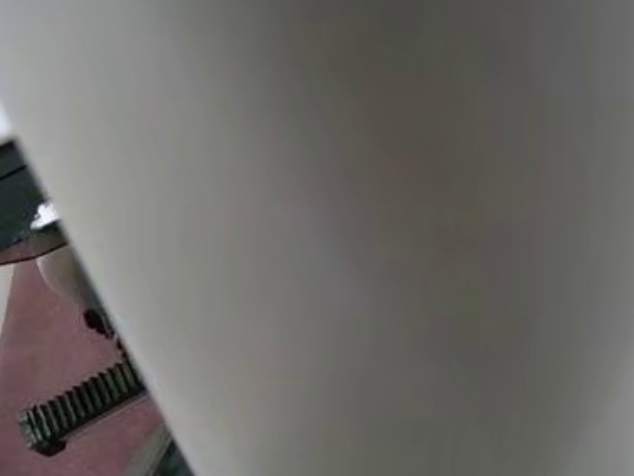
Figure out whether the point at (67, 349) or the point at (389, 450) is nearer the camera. That's the point at (389, 450).
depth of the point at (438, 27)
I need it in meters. About 0.043 metres.
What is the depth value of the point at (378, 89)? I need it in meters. About 0.045 metres.
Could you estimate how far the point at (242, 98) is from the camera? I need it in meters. Somewhere near 0.046 metres.
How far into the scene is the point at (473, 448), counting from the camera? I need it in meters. The depth is 0.060 metres.
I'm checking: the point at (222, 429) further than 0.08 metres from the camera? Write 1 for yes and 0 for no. 0
